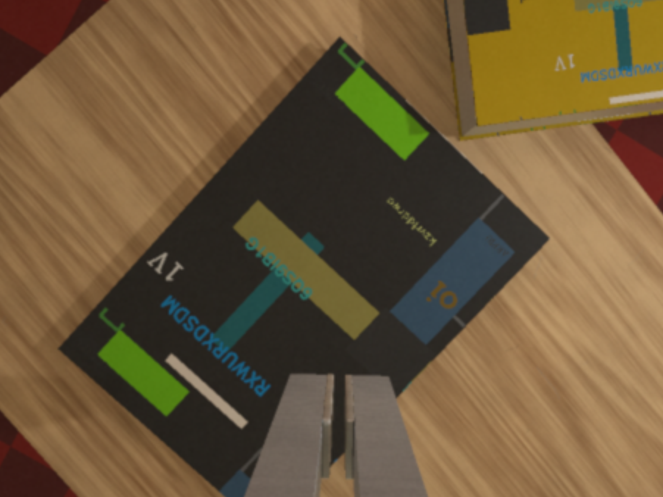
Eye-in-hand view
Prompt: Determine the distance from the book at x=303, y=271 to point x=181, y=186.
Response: Roughly 8.4 centimeters.

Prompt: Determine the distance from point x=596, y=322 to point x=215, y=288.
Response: Roughly 21.4 centimeters.

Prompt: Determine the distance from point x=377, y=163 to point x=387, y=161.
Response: Roughly 0.6 centimeters.

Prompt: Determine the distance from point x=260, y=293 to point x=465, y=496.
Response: Roughly 16.7 centimeters.

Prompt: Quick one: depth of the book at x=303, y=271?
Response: That's 18.9 centimeters.

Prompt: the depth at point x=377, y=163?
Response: Roughly 18.6 centimeters from the viewpoint.

